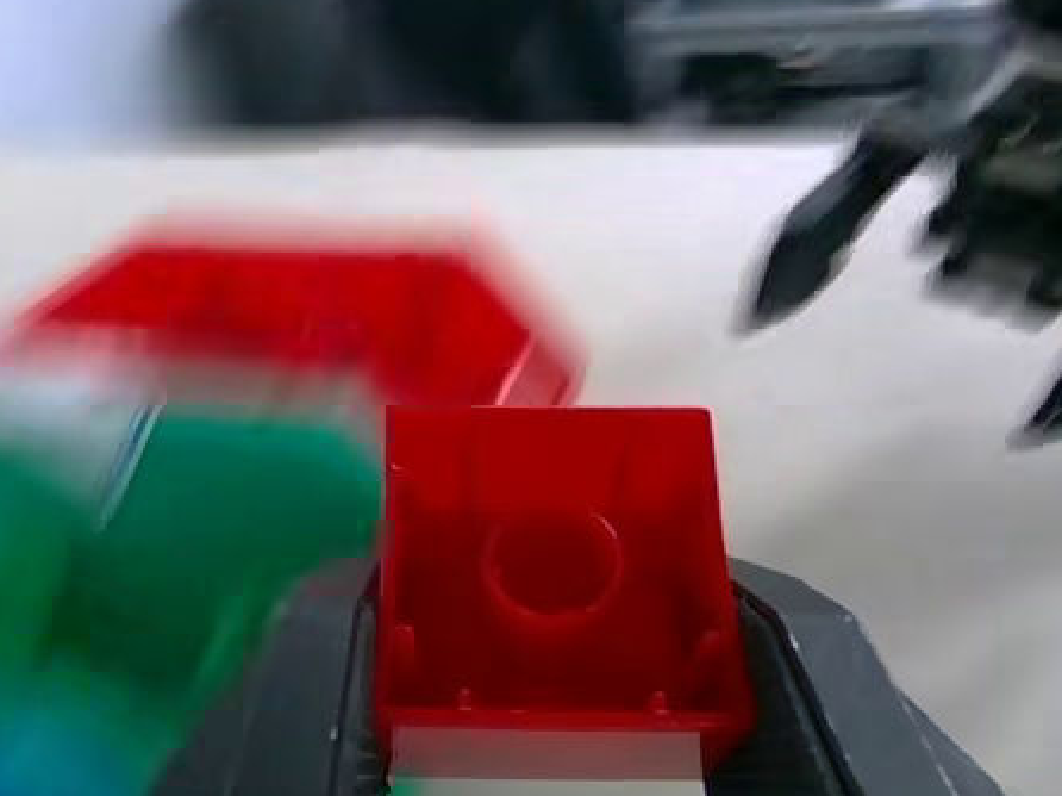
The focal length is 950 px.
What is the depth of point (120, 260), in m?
0.371
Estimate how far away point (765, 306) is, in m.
0.307
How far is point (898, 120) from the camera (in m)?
0.286
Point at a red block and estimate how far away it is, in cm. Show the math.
Position in the image: (558, 637)
Opposite edges: (382, 593), (732, 593)
Span in the image = 732 - 382 = 350 px
Actual span ~ 3.2 cm
Depth = focal length * actual span / span in the image = 950 * 3.2 / 350 = 8.7 cm
